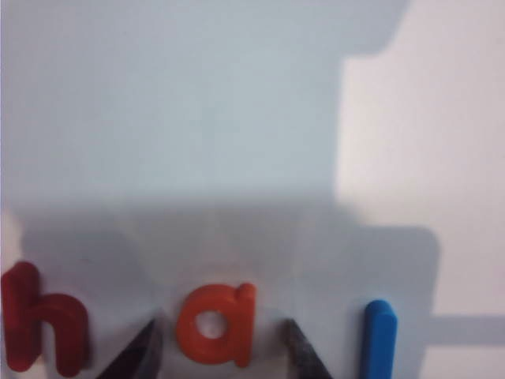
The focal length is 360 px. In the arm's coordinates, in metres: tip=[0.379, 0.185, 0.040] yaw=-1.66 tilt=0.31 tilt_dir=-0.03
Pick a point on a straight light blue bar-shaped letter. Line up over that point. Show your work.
Straight light blue bar-shaped letter: at (378, 340)
Spot straight below the gripper: (223, 328)
Offset right in the picture: about 0.041 m
Offset up in the picture: about -0.003 m
Picture right, in the arm's axes = (cos(yaw), sin(yaw)) = (cos(-1.66), sin(-1.66)) = (-0.089, -0.996)
Picture up, in the arm's axes = (-sin(yaw), cos(yaw)) = (0.996, -0.089)
Move = offset right * picture right + offset up * picture up = 0.041 * (-0.089, -0.996) + (-0.003) * (0.996, -0.089) = (-0.007, -0.041) m
Goal = tip + move = (0.379, 0.185) + (-0.007, -0.041) = (0.372, 0.144) m
Distance to move = sqrt((-0.007)^2 + (-0.041)^2) = 0.042 m
Lined up already (within 0.02 m)? 0.042 >= 0.02, so no
